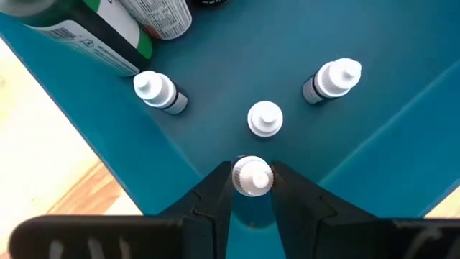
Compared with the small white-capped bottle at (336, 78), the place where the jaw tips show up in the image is lower.
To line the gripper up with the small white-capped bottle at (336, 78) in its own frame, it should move 3.7 cm to the right and 4.2 cm up.
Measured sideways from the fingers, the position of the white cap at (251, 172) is 0.2 cm to the left.
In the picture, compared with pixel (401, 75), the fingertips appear lower.
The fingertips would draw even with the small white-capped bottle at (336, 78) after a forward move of 1.0 cm.
